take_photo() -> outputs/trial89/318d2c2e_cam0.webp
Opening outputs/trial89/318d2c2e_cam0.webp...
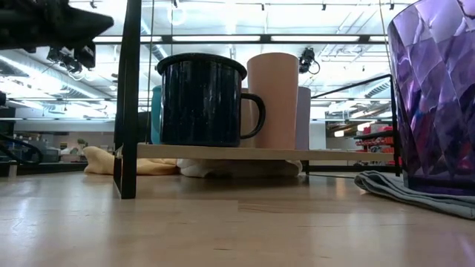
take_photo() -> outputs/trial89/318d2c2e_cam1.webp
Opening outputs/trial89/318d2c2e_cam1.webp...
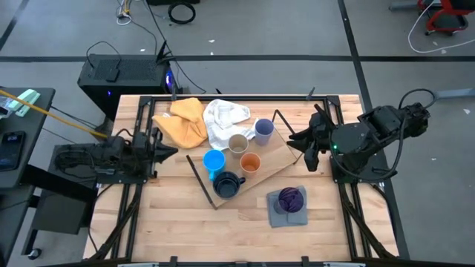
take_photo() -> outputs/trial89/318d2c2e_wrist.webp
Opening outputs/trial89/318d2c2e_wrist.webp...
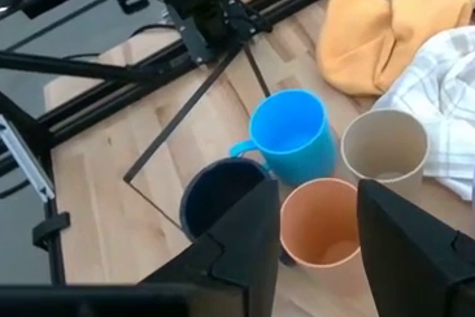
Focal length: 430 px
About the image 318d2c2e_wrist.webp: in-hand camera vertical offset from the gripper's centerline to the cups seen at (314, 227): 17.7 cm down
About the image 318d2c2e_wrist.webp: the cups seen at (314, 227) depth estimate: 40.1 cm
